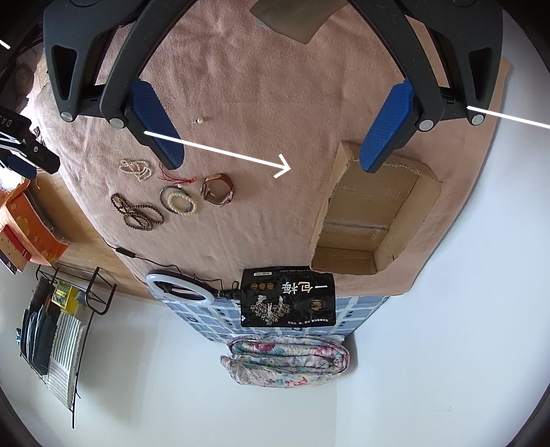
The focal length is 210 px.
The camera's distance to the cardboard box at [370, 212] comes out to 37.0 cm.
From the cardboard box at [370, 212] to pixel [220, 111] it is 31.0 cm.
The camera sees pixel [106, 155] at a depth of 29.5 cm.
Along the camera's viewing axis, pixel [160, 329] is 159.6 cm out.
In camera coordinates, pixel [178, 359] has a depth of 142.2 cm.
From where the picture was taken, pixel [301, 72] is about 20.9 cm away.
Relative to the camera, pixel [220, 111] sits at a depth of 25.4 cm.
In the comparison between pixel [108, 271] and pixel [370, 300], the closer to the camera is pixel [370, 300].
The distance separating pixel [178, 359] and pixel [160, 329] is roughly 34.1 cm.
